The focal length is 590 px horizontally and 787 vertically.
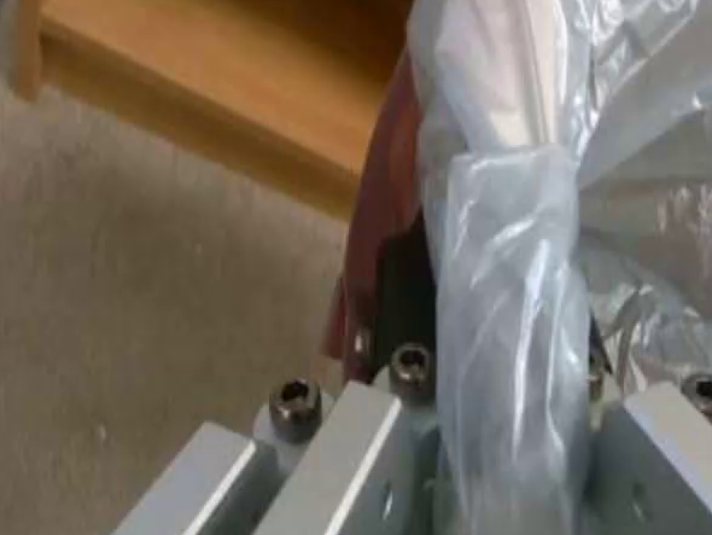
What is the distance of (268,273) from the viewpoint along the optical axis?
0.458 m

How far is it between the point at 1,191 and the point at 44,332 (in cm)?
7.6

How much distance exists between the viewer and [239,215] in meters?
0.461

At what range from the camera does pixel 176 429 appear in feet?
1.290

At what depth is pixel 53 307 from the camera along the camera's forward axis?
1.260 feet

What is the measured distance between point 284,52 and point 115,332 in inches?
7.51

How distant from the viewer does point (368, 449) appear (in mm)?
79

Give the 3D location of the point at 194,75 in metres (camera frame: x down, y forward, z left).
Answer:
(-0.098, 0.403, 0.108)

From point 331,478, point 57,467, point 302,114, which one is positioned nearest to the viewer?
point 331,478

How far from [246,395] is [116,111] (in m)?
0.179

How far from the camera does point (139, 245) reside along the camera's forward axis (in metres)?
0.420

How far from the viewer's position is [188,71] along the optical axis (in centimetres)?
40.2

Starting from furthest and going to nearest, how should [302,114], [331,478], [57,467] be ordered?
[302,114], [57,467], [331,478]

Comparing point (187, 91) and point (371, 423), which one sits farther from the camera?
point (187, 91)

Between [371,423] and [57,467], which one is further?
[57,467]

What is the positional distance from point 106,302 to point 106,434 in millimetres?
64

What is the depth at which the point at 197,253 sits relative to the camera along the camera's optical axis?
437mm

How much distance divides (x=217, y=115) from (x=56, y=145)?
0.111 m

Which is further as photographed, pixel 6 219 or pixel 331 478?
pixel 6 219

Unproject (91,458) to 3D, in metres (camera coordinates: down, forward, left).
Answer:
(0.083, 0.366, 0.155)

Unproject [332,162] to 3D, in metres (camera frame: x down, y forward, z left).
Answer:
(-0.058, 0.433, 0.017)

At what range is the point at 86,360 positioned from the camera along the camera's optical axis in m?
0.383

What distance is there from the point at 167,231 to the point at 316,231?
4.60 inches
